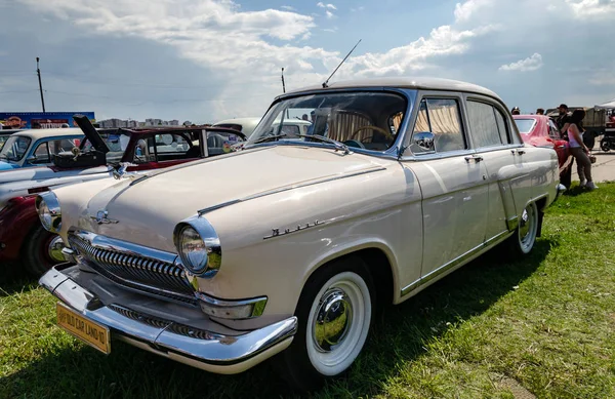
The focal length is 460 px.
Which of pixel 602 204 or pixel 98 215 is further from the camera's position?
pixel 602 204

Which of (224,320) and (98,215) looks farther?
(98,215)

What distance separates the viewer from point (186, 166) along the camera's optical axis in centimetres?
292

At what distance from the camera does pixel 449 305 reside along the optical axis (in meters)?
3.42

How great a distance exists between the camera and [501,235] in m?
3.78

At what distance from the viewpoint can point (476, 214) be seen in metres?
3.27

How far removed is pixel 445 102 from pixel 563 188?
256cm

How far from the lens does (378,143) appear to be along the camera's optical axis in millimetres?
2994

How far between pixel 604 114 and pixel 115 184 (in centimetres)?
2587

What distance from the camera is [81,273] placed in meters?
2.69

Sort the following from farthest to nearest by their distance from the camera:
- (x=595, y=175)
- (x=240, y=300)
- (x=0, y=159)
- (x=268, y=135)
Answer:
(x=595, y=175)
(x=0, y=159)
(x=268, y=135)
(x=240, y=300)

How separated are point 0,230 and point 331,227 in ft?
11.5

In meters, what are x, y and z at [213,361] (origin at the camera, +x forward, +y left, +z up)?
(1.82, 0.37, -0.64)

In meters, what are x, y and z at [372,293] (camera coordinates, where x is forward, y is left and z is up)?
(2.56, -0.36, -0.52)

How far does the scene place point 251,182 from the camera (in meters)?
2.35

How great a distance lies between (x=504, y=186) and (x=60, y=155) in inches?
183

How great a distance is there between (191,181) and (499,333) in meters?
2.16

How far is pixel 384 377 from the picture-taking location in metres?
2.47

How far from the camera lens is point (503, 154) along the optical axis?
379 centimetres

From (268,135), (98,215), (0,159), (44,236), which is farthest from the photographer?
(0,159)

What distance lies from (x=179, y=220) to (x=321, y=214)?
2.08 feet

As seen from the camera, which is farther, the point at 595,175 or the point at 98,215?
the point at 595,175

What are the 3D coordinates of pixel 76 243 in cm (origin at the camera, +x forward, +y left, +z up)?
(267, 134, -25)
